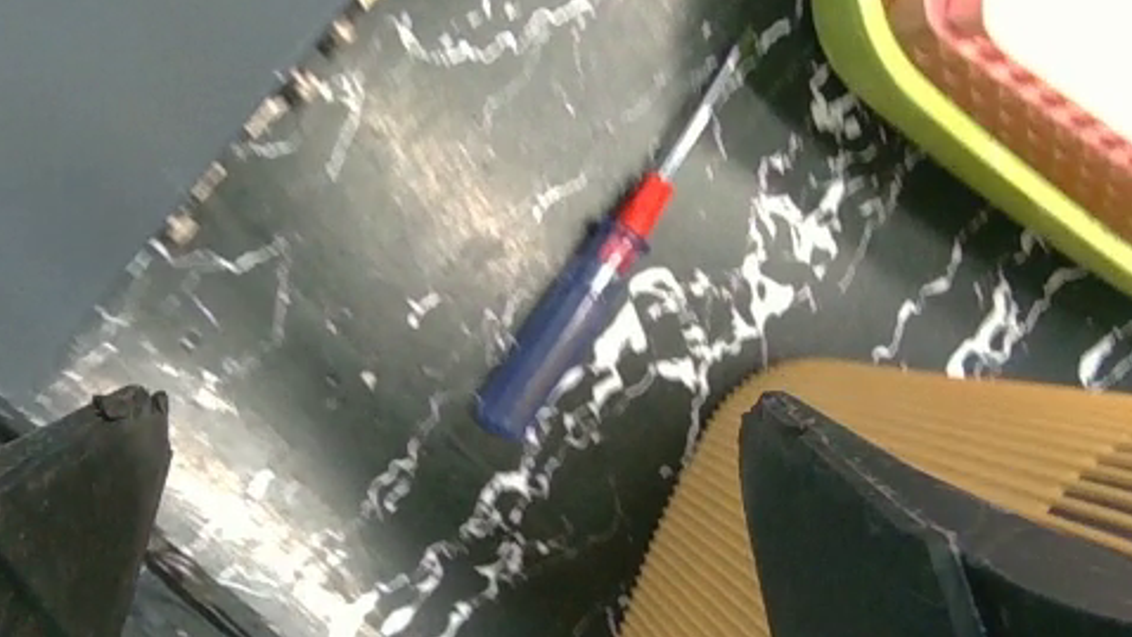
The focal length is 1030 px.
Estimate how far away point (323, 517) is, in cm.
40.7
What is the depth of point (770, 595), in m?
0.13
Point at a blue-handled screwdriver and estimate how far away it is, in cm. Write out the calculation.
Location: (571, 318)
Endpoints: (490, 429), (714, 112)
Size in the image = √((714 − 490)² + (429 − 112)²) = 388 px
Real size ≈ 16.2 cm
Distance from the camera = focal length × real size ÷ size in the image = 1030 × 16.2 ÷ 388 = 43.0 cm
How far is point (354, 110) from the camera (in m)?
0.40
